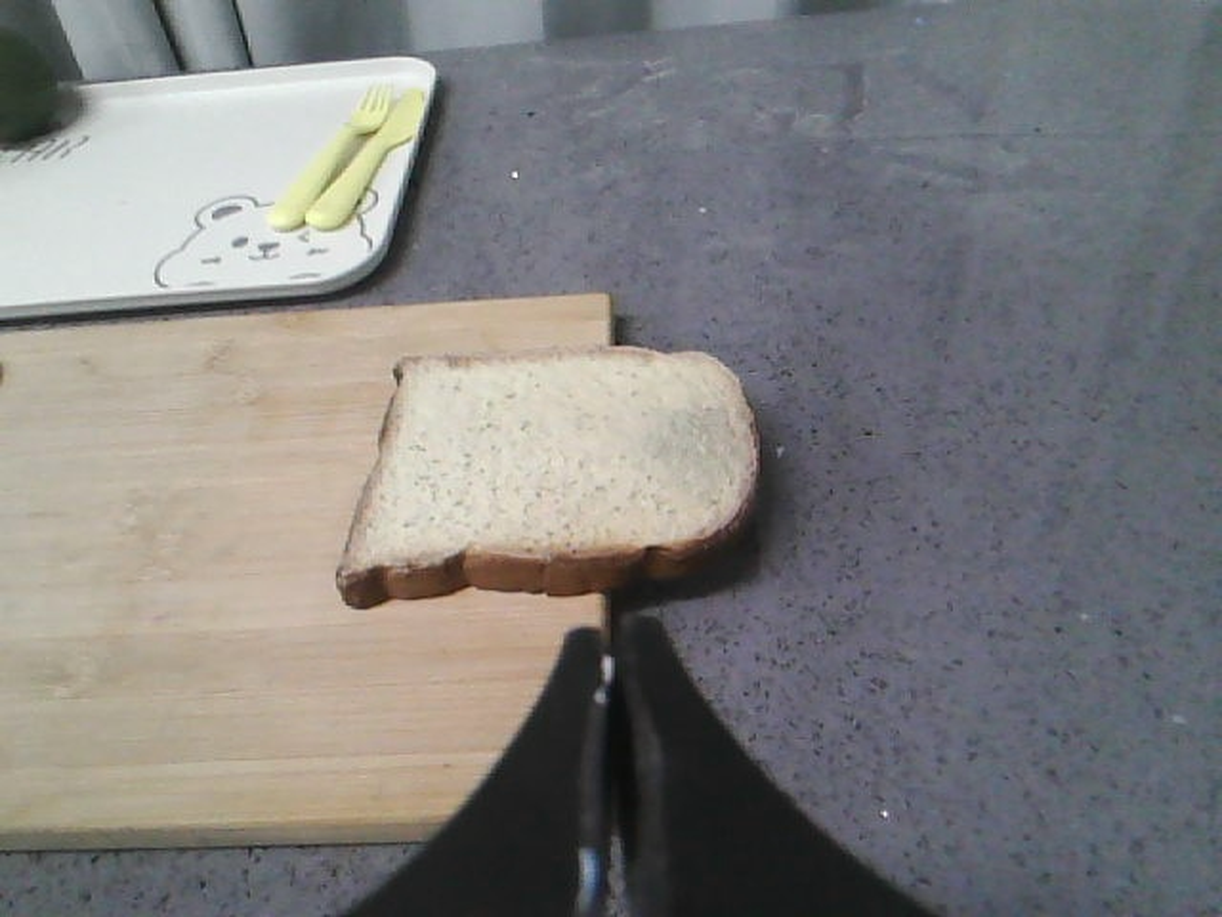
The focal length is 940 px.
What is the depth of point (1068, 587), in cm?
30.9
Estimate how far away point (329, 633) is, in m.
0.305
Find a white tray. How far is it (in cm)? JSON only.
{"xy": [138, 205], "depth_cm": 55.0}
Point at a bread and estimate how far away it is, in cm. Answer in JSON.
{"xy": [558, 472], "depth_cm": 32.2}
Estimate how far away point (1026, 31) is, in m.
0.609
